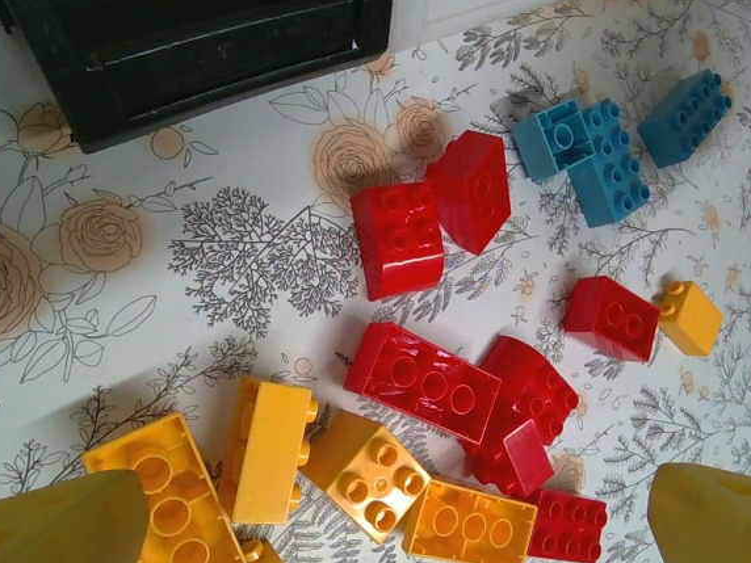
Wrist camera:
After a 90-degree counterclockwise rotation of the image, is the blue brick @ <695, 105> positioned below or above the orange-yellow brick @ <458, 524>?
Above.
If a robot sorting these two by position mixed up its rule and ordered them left-to-right instead of right-to-left, which comes first, the blue brick @ <695, 105> or the orange-yellow brick @ <458, 524>?
The orange-yellow brick.
